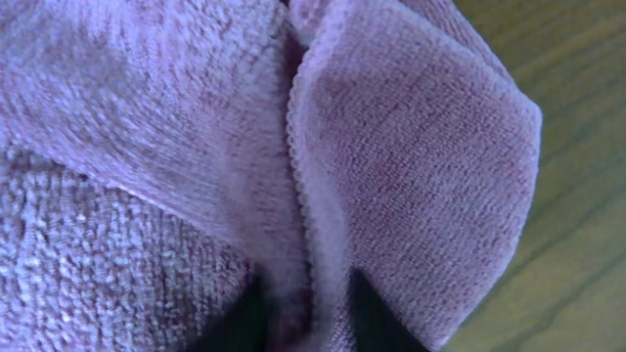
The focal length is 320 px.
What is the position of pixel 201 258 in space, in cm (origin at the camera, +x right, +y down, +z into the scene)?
(-2.9, 2.3, 8.6)

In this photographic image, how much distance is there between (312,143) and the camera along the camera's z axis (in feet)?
0.300

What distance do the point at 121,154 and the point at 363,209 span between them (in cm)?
6.9

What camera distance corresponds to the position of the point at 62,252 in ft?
0.252

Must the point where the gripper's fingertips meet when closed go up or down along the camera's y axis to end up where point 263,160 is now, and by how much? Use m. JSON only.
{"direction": "up", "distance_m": 0.039}

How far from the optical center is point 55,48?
0.087 m

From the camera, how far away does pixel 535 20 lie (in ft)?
0.391

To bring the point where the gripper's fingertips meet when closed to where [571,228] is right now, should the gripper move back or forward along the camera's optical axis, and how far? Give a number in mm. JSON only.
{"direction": "forward", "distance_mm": 20}

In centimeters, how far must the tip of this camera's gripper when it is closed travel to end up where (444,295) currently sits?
4.1

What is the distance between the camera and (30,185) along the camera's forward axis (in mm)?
79

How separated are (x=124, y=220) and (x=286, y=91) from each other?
5.5cm

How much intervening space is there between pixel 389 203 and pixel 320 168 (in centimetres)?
2.3

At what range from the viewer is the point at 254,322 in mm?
74

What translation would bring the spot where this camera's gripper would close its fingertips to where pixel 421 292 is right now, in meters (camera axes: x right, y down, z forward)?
(0.034, 0.001, 0.000)

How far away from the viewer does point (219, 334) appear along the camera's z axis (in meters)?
0.058

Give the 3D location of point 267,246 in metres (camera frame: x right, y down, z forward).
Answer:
(-0.012, 0.020, 0.088)

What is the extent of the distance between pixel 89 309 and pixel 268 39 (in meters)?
0.084

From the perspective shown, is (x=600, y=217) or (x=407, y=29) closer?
(x=407, y=29)

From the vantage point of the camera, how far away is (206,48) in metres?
0.089

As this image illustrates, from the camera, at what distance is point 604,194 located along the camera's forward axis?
0.370 feet

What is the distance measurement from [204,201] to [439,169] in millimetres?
69

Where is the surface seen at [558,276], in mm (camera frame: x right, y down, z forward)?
(91, 37, 115)

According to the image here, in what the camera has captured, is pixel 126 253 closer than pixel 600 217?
Yes

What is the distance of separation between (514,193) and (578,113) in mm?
48
